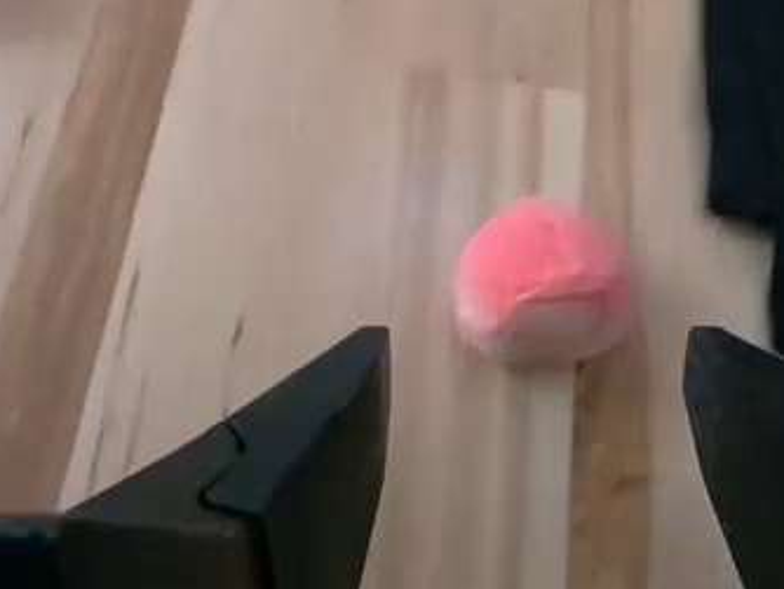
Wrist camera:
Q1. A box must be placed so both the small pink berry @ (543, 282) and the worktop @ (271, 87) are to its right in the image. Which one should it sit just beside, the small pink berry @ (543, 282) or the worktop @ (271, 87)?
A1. the worktop

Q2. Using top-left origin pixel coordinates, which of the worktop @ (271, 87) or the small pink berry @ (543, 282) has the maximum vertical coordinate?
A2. the small pink berry

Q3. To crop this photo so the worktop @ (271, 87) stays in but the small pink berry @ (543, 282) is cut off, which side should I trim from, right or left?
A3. right

